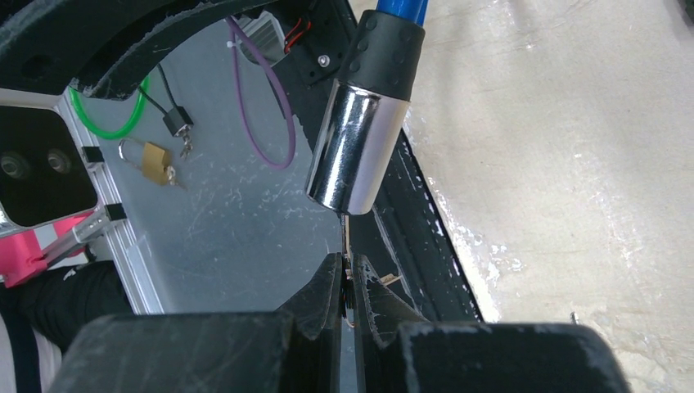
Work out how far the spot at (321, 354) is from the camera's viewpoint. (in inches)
1.8 inches.
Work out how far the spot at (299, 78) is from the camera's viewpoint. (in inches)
16.6 inches.
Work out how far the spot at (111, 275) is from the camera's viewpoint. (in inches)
26.5 inches.
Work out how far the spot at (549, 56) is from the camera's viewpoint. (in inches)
12.5 inches.
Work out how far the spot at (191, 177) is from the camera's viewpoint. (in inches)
20.8 inches.
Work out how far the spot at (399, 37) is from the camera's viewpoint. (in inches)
3.9 inches.
